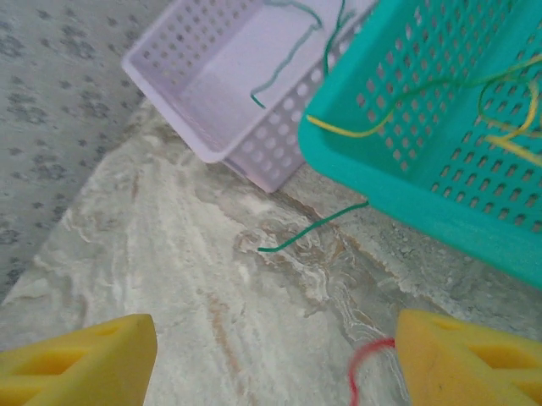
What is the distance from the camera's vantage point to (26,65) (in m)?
0.43

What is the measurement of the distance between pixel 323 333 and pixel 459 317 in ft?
0.29

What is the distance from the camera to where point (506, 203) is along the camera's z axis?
0.679ft

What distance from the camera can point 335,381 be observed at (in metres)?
0.22

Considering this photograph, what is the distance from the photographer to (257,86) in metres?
0.37

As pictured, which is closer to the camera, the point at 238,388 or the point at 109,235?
the point at 238,388

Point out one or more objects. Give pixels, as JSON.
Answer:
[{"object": "red cable", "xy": [353, 371]}]

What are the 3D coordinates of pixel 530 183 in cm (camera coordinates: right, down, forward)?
(16.1, -1.2, 20.4)

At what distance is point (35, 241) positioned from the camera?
1.681 ft

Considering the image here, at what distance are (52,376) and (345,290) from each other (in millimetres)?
202

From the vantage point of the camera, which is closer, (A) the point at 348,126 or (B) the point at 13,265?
(A) the point at 348,126

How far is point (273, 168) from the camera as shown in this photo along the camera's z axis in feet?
0.91

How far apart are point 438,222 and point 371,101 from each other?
0.10 metres

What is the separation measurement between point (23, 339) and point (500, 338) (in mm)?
496

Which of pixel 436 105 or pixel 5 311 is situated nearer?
pixel 436 105

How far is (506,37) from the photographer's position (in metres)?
0.25

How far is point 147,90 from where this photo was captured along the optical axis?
0.33 meters

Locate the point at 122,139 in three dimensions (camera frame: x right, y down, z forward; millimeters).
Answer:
(-217, -92, 478)
